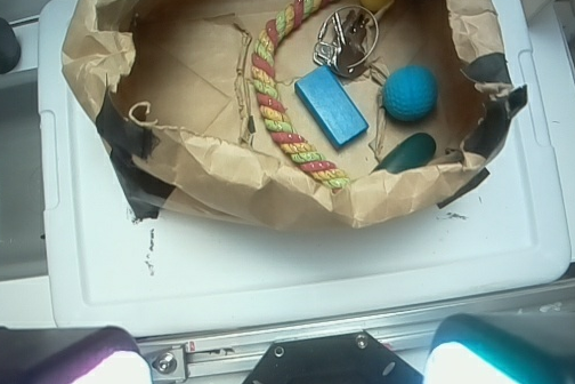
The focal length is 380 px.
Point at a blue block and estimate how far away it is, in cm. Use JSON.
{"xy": [331, 106], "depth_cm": 29.4}
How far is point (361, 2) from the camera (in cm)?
30.3
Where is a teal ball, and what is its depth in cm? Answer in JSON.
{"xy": [409, 93], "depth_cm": 27.5}
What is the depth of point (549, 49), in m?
0.31
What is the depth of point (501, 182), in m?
0.30
